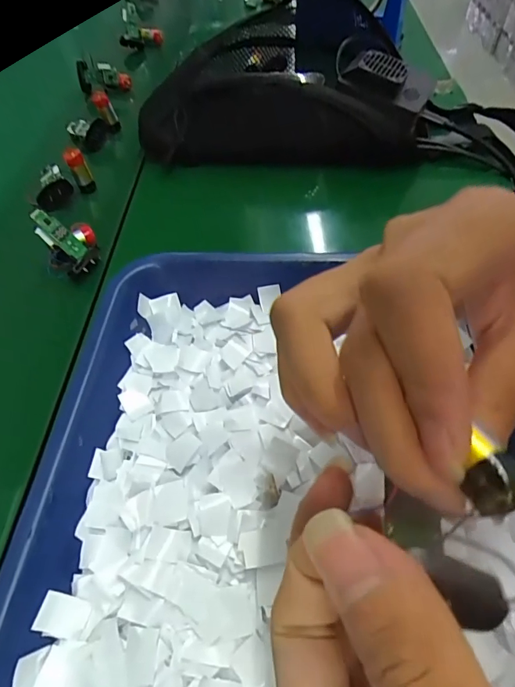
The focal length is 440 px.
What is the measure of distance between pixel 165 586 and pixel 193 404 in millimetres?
93

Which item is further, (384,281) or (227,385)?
(227,385)

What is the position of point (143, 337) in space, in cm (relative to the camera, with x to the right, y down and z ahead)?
(-7.4, -0.4, 28.5)

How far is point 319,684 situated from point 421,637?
3.9 centimetres

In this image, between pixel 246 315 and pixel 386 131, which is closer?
pixel 246 315

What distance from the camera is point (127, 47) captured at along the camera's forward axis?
24.08 inches

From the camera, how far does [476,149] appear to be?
405 mm

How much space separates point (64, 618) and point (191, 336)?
163mm

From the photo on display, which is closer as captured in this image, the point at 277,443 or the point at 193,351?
the point at 277,443

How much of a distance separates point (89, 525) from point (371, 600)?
0.170 meters

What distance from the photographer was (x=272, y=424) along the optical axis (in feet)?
0.743

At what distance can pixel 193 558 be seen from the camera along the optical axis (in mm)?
203

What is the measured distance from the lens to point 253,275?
0.974 ft

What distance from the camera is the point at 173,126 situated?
41.1 cm

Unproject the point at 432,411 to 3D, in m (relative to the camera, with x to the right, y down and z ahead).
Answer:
(0.042, 0.016, 0.104)

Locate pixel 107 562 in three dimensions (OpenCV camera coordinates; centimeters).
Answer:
(-7.0, 10.2, 20.4)

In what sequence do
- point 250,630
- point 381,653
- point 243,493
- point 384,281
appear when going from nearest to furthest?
1. point 381,653
2. point 384,281
3. point 250,630
4. point 243,493

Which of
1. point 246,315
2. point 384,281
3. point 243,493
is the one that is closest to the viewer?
point 384,281

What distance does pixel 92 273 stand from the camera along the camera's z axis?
0.356 metres

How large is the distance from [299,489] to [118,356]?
0.136m

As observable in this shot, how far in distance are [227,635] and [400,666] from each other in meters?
0.130

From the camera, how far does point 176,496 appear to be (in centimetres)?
22.1

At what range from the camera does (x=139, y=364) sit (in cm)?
27.3
